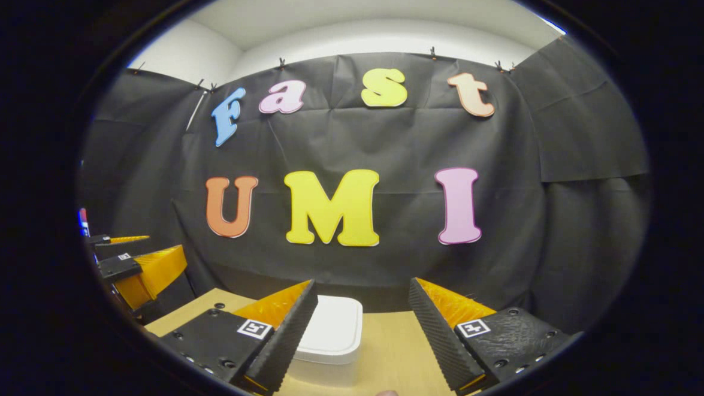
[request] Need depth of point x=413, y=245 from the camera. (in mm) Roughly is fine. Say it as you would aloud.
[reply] six hundred fifteen millimetres
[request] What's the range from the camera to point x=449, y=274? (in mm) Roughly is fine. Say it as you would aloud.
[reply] five hundred ninety-six millimetres
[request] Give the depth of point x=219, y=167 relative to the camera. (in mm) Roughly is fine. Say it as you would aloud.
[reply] seven hundred thirty-four millimetres
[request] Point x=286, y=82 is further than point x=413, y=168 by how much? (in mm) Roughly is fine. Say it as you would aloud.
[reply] one hundred three millimetres
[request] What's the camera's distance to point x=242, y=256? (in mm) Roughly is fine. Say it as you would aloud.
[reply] six hundred sixty-seven millimetres
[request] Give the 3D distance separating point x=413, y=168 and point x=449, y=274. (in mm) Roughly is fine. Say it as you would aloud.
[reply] four hundred seventy-one millimetres
